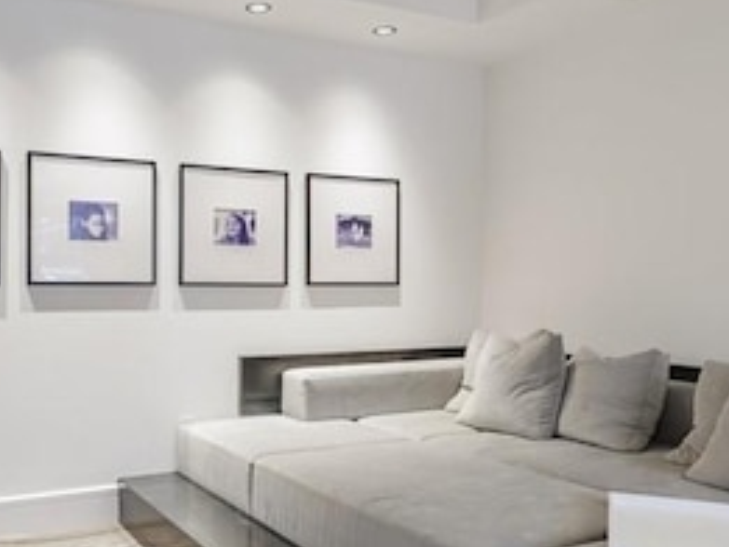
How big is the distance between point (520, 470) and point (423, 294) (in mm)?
2067

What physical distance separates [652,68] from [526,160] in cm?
91

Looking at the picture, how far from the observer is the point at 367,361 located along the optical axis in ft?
14.6

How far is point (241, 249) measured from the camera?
4047mm

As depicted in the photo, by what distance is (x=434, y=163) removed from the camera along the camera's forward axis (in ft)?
15.9

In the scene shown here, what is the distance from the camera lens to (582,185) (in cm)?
443

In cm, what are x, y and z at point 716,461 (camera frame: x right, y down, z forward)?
(117, 65, 278)

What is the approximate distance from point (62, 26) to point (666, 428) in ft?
10.9

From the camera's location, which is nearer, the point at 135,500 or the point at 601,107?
the point at 135,500

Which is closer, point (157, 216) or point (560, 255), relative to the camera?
point (157, 216)

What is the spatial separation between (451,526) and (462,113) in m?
3.32

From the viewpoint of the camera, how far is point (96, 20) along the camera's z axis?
3.63 m

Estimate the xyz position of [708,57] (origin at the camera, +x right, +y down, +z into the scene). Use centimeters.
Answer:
(155, -99, 383)

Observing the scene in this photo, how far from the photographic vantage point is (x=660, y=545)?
197 centimetres

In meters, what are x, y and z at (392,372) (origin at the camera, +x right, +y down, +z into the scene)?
(0.13, 0.54, 4.16)

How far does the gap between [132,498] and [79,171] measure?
1561mm

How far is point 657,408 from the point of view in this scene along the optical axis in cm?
351

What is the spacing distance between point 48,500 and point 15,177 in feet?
5.01

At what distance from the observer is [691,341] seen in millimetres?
3869

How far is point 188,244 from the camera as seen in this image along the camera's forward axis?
387 centimetres

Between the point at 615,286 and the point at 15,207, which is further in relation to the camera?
the point at 615,286
